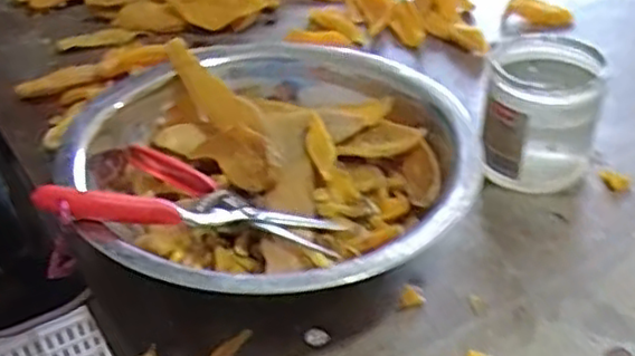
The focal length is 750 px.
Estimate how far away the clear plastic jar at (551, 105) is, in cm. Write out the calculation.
Opposite edges: (543, 34), (543, 194)
Physical size ≈ 12.1 cm
Size in pixels = 194 − 34 = 160 px
Distance = focal length × physical size ÷ size in pixels = 750 × 12.1 ÷ 160 = 56.7 cm
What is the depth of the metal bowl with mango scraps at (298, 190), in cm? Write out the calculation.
Opposite edges: (55, 167), (482, 167)
Physical size ≈ 29.9 cm
Size in pixels = 482 − 55 = 427 px
Distance = focal length × physical size ÷ size in pixels = 750 × 29.9 ÷ 427 = 52.5 cm
